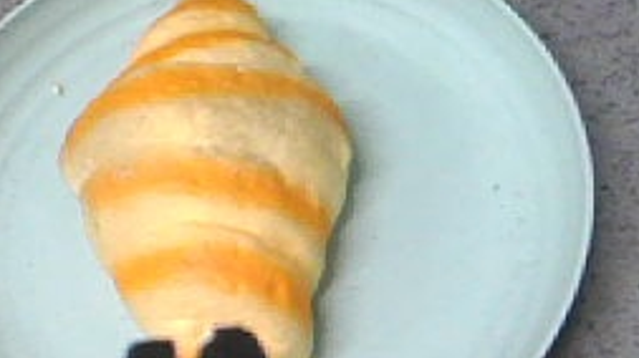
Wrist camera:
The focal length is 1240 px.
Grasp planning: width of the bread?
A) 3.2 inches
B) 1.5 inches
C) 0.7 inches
A
